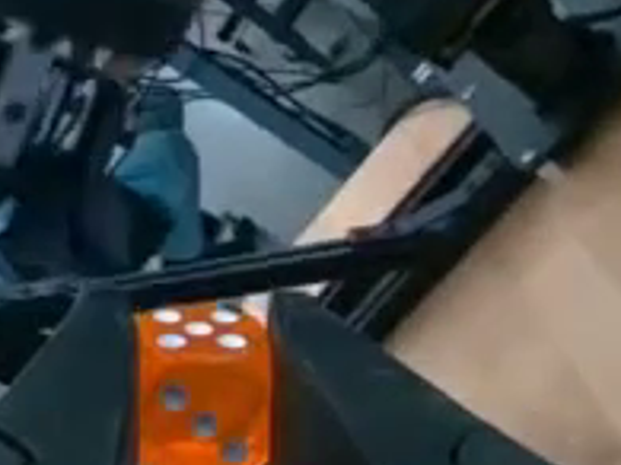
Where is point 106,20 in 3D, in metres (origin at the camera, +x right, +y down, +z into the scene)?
(-0.051, -0.053, 0.250)

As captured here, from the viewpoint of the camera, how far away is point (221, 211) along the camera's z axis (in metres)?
2.944

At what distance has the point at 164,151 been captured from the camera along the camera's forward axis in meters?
2.229

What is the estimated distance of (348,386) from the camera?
84 millimetres

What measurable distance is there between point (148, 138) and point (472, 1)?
1.625 m

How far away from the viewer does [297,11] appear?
3164mm

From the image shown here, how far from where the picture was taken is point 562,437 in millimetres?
559

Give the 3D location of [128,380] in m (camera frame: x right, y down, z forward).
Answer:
(-0.015, 0.012, 0.083)

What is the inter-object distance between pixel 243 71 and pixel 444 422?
1938 mm

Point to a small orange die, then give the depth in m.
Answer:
(205, 386), 0.101 m

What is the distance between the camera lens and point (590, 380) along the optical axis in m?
0.566

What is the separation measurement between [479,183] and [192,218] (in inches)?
68.00

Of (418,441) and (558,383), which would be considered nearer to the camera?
(418,441)

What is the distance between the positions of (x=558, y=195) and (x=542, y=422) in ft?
0.483

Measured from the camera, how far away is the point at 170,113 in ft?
7.270

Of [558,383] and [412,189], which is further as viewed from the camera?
[412,189]

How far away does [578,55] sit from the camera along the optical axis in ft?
2.138
